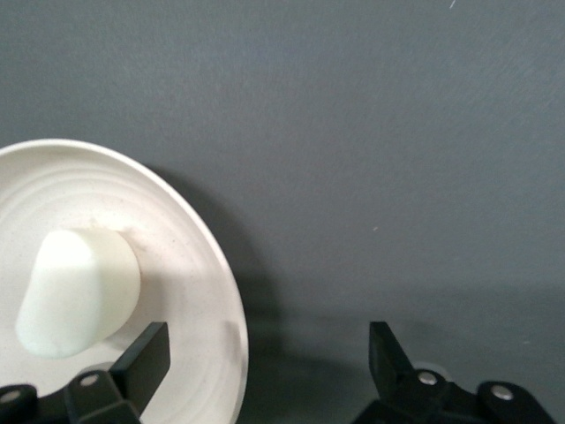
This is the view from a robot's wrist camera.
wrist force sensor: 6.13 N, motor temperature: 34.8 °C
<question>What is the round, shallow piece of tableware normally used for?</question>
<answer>Serving or holding food</answer>
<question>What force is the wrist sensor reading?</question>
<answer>The wrist force sensor reads 6.13 N.</answer>
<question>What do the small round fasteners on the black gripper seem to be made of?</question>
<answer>Metal</answer>
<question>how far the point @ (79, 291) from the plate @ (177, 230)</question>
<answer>5.2 cm</answer>
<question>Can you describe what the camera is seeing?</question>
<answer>A pale round plate sits on a plain dark grey surface at the left, partly cut off by the edge of the photo. A smooth, rounded white object rests on it. Two black gripper fingers reach in from the bottom, one over the plate and one over the bare surface.</answer>
